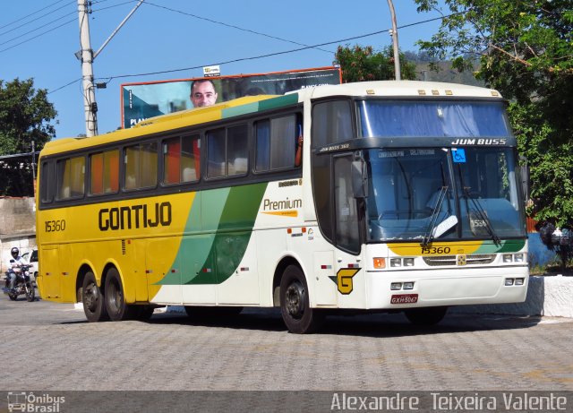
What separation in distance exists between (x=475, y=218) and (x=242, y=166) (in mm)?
4198

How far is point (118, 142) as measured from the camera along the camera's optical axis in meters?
22.7

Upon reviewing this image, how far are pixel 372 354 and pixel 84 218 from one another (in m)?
11.7

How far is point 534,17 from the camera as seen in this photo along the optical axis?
20766 millimetres

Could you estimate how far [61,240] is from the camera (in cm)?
2466

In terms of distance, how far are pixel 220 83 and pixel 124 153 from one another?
2650 centimetres

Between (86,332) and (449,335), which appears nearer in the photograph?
(449,335)

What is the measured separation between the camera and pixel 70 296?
2438 cm

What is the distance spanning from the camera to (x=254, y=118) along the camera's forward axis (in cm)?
1814

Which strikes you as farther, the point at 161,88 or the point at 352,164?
the point at 161,88

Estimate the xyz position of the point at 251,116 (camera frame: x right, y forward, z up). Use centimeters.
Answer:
(-56, 1822, 143)

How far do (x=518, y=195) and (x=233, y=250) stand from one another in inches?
194

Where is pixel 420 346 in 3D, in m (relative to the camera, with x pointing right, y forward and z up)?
(1.65, 14.20, -1.73)

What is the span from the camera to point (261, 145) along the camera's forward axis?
704 inches

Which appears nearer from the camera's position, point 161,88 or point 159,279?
point 159,279

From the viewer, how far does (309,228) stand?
54.5 ft

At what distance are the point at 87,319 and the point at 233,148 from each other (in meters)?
8.07

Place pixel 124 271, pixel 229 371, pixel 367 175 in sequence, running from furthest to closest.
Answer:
pixel 124 271, pixel 367 175, pixel 229 371

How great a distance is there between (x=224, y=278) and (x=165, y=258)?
7.50 ft

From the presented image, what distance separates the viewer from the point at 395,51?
30250mm

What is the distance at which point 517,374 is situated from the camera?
1092 centimetres

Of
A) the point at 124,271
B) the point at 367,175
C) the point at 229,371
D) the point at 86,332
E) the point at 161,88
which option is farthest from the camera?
the point at 161,88

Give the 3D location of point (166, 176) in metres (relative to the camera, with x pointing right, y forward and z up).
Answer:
(-2.18, 20.80, 0.55)
